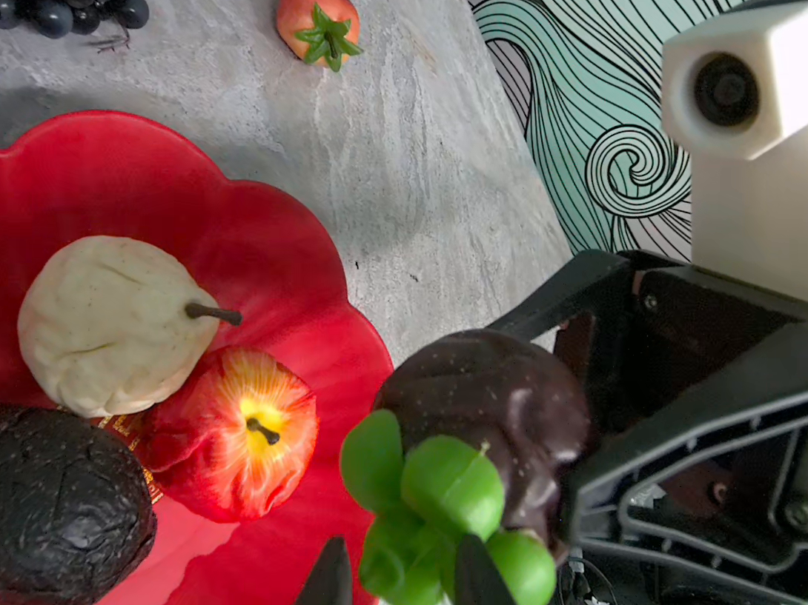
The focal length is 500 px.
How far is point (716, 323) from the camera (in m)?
0.146
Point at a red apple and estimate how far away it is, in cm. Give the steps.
Location: (230, 434)
Edges: (184, 385), (290, 495)
Span in the image = √((290 - 184)² + (495 - 385)²) = 153 px
Real span ≈ 6.1 cm
Distance from the camera = focal length × real span / span in the image = 500 × 6.1 / 153 = 19.9 cm
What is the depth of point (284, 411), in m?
0.212
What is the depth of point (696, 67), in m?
0.132
